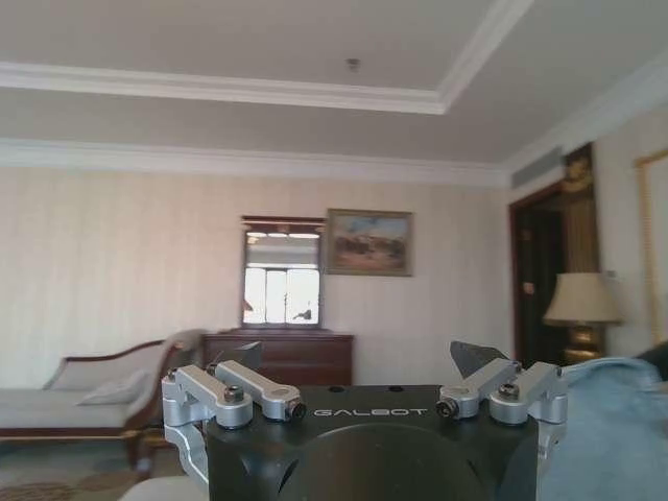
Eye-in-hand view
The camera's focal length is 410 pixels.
Q1. How far into the scene is the spot at 47,387, counting from the camera?
A1. roughly 331 centimetres

Q2. i need the depth for the spot at 390,317
A2. roughly 382 centimetres

Q3. Please compare the spot at 182,113 and the spot at 194,140 and say which is nearer to the camera.
A3. the spot at 182,113

Q4. Okay, the spot at 151,349 versus the spot at 585,124: which one's closer to the camera?
A4. the spot at 585,124

Q5. How much distance separates the camera from the spot at 26,376?
A5. roughly 338 centimetres

